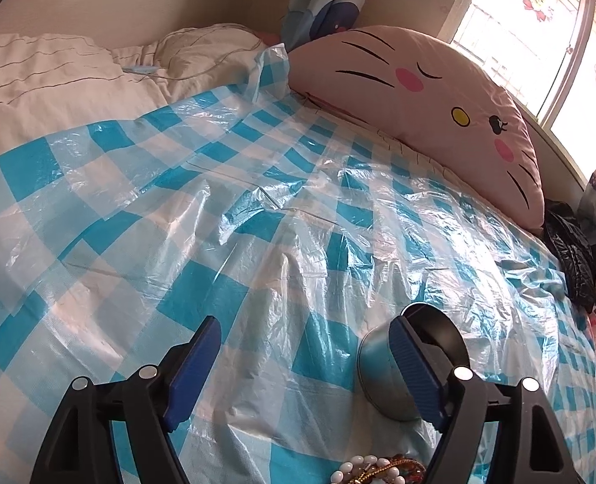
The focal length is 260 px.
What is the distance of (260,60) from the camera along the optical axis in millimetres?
472

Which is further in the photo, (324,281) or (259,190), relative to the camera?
(259,190)

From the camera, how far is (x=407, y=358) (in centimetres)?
9.2

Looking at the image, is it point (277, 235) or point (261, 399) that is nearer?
point (261, 399)

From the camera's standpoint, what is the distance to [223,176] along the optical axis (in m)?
0.292

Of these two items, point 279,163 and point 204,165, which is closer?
point 204,165

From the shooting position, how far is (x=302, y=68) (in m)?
0.658

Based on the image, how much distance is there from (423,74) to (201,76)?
25.17 inches

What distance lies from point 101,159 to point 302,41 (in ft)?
2.458

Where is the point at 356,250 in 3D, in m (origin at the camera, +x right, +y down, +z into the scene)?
(0.065, 0.009, 0.286)

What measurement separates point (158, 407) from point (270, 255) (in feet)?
0.601

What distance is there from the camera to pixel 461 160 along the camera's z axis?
0.687m

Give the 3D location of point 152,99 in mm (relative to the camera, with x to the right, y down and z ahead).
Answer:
(-232, -228, 326)

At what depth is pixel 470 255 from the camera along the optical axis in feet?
1.361

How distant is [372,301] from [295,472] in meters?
0.172

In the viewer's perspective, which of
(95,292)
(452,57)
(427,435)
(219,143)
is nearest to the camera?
(95,292)

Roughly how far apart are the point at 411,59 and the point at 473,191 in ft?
1.534

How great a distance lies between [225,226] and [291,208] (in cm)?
8.9

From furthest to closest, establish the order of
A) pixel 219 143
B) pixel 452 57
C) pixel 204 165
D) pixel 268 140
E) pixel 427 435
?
pixel 452 57 > pixel 268 140 > pixel 219 143 > pixel 204 165 > pixel 427 435

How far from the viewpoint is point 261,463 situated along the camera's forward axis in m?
0.107

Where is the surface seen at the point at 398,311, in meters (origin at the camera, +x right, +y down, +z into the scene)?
(0.105, 0.072, 0.252)

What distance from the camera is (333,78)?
0.658 metres

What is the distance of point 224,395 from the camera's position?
14.1 centimetres
